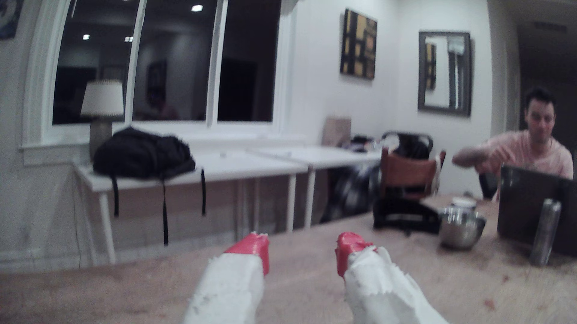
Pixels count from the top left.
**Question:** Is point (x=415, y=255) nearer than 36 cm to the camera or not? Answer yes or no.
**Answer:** No

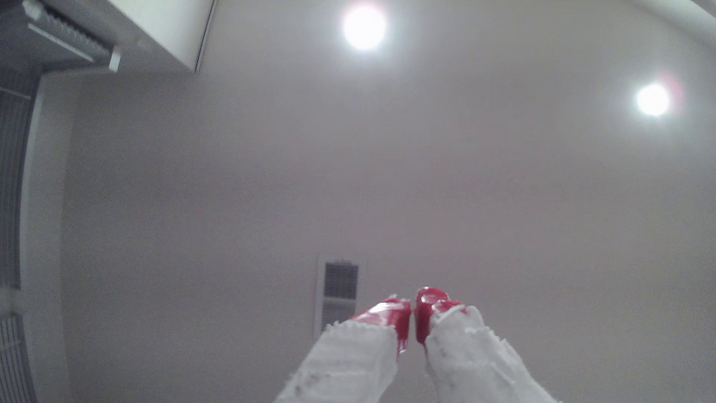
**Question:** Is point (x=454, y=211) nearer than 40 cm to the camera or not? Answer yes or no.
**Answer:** No

